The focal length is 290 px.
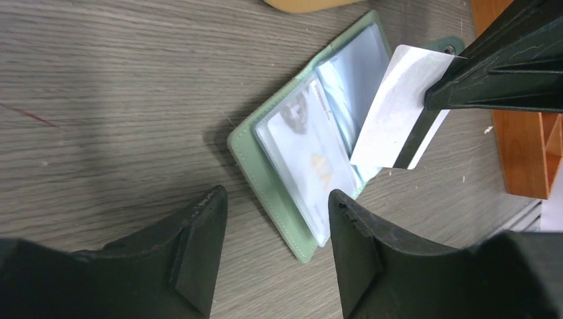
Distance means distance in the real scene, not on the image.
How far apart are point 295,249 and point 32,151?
141 mm

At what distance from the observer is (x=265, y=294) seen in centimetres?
17.6

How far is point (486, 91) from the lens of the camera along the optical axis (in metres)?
0.168

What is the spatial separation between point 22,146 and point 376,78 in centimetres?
20.2

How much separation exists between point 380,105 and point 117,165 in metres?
0.151

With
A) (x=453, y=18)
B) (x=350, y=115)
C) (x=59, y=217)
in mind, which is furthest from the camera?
(x=453, y=18)

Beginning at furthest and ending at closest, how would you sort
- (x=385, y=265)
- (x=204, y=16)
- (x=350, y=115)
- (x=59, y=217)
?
(x=350, y=115) → (x=204, y=16) → (x=59, y=217) → (x=385, y=265)

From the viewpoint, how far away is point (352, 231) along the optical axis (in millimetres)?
98

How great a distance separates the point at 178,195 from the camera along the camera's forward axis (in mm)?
138

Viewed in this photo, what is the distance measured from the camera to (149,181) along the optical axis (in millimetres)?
130

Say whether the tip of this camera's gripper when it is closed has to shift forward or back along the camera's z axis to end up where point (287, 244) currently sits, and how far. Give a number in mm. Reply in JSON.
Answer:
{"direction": "forward", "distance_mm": 30}

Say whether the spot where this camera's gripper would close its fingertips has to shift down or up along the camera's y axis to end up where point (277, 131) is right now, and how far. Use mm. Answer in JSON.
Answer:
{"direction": "up", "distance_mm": 33}

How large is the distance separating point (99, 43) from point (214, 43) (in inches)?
1.96

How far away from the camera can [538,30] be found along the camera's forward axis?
0.140 meters

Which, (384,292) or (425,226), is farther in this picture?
(425,226)

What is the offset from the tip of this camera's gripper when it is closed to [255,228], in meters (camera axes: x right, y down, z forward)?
(-0.012, 0.021, 0.018)

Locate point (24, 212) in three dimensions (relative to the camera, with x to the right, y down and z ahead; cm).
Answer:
(-9.5, 1.9, 10.5)

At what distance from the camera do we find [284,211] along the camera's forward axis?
16.9 cm

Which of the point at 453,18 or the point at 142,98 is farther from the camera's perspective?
the point at 453,18

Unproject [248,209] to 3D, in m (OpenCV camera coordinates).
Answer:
(-0.019, 0.027, 0.163)

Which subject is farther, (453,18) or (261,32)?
(453,18)

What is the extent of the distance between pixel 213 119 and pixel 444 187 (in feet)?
0.902

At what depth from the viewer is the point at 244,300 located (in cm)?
16.7

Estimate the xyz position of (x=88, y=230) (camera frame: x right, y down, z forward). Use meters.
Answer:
(-0.080, 0.028, 0.117)

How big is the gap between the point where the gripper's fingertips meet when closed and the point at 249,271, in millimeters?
52

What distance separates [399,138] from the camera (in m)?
0.199

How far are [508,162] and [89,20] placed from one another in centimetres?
50.4
